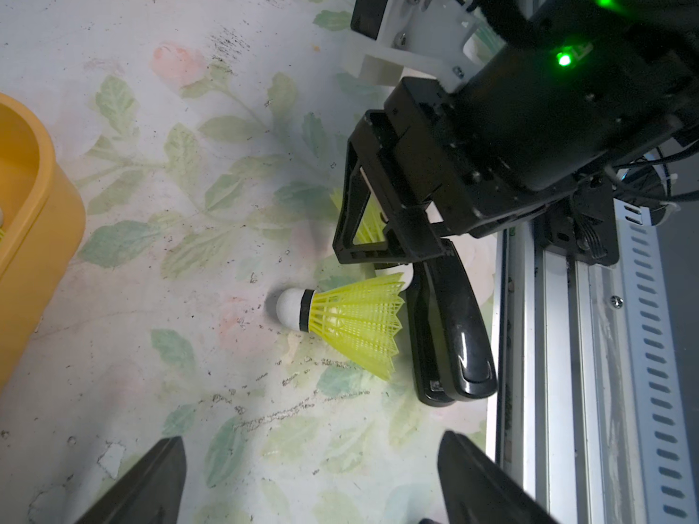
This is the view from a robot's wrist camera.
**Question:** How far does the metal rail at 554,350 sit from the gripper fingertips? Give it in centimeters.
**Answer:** about 24.0 cm

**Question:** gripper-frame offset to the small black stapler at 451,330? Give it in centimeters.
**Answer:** right: 8.5 cm; down: 3.4 cm; forward: 9.1 cm

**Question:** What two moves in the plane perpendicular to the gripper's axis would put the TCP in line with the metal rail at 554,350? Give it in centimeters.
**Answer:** right: 18.8 cm; down: 8.0 cm

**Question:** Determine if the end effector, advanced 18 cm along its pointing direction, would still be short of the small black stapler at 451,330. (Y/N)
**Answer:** N

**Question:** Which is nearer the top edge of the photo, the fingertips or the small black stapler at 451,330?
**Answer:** the small black stapler at 451,330

